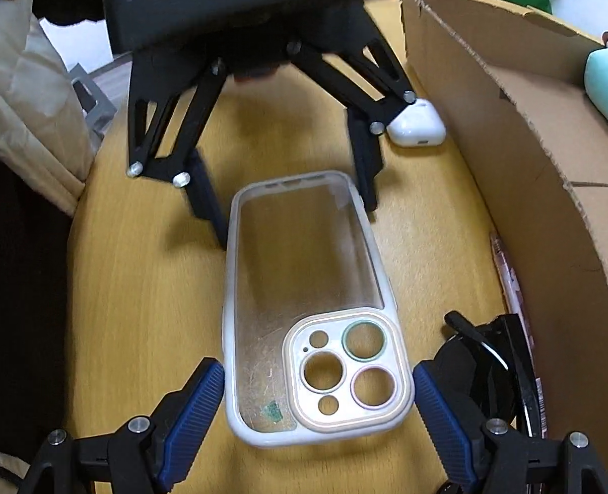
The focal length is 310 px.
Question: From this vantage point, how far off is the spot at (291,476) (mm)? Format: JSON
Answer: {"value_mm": 125}

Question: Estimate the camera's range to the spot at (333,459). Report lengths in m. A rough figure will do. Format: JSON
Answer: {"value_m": 0.13}

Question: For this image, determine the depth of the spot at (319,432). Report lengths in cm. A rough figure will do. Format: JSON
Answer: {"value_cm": 10}

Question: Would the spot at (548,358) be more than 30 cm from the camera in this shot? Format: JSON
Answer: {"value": false}

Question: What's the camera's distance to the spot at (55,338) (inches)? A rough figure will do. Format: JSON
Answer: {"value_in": 6}

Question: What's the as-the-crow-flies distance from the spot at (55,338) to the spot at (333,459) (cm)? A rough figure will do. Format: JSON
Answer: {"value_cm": 20}

